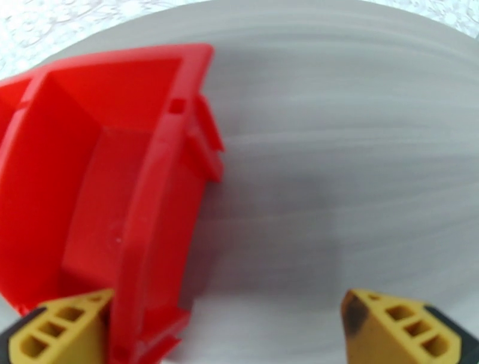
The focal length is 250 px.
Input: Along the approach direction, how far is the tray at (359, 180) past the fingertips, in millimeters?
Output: Roughly 74mm.
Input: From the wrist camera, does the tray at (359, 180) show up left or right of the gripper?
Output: Right!
